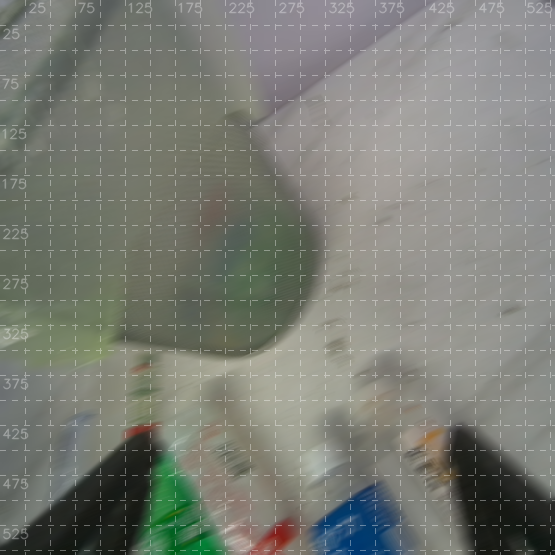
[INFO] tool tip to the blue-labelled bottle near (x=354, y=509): 16 cm
